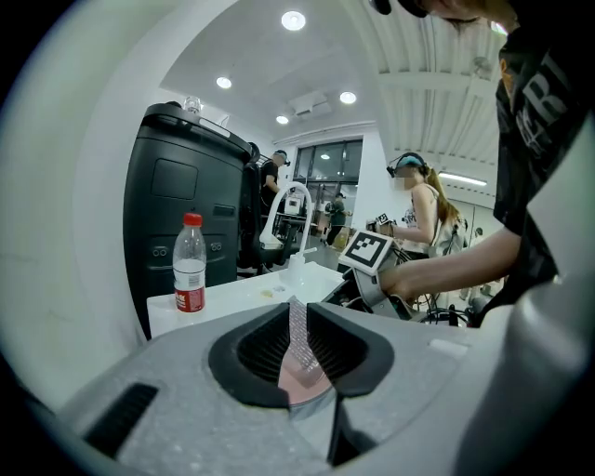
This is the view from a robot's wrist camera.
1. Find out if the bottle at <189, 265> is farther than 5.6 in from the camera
yes
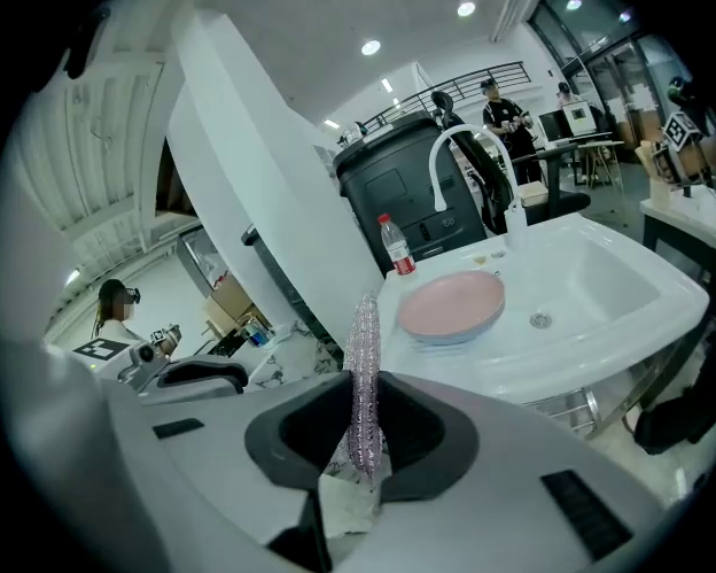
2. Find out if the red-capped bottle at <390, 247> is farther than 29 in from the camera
no
